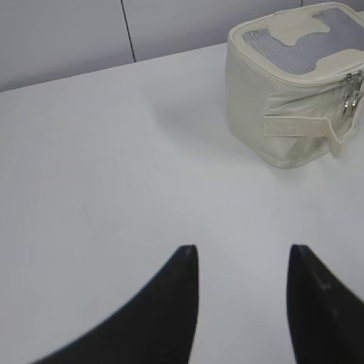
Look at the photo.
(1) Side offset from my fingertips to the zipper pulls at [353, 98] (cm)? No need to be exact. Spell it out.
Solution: Right by fourteen centimetres.
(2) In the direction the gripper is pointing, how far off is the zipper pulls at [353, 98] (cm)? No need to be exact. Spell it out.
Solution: Thirty-five centimetres.
